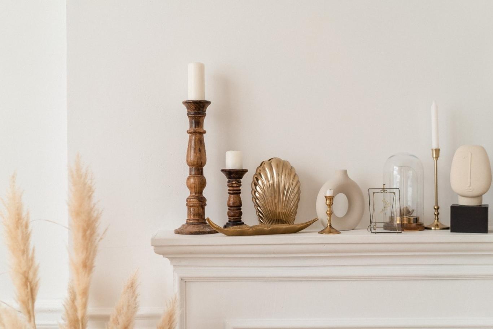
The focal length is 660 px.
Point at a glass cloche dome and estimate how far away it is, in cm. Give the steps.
Location: (408, 189)
Edge pixels: (400, 153), (413, 230)
Span in the image = sqrt((413 - 400)^2 + (230 - 153)^2) = 78 px
Actual span ≈ 26.5 cm
Distance from the camera = focal length * actual span / span in the image = 660 * 26.5 / 78 = 224.2 cm
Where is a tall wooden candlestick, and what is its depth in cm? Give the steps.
Location: (196, 170)
Edge pixels: (195, 233), (196, 100)
Span in the image = sqrt((196 - 195)^2 + (233 - 100)^2) = 133 px
Actual span ≈ 44.2 cm
Distance from the camera = focal length * actual span / span in the image = 660 * 44.2 / 133 = 219.3 cm
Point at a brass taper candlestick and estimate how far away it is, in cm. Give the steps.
Location: (436, 207)
Edge pixels: (436, 148), (437, 229)
Span in the image = sqrt((437 - 436)^2 + (229 - 148)^2) = 81 px
Actual span ≈ 27.2 cm
Distance from the camera = focal length * actual span / span in the image = 660 * 27.2 / 81 = 221.6 cm
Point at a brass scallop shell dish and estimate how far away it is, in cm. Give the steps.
Location: (275, 192)
Edge pixels: (274, 157), (277, 224)
Span in the image = sqrt((277 - 274)^2 + (224 - 157)^2) = 67 px
Actual span ≈ 22.6 cm
Distance from the camera = focal length * actual span / span in the image = 660 * 22.6 / 67 = 222.6 cm
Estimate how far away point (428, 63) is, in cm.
230.3
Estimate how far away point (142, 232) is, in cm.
228.2
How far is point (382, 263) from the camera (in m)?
2.140
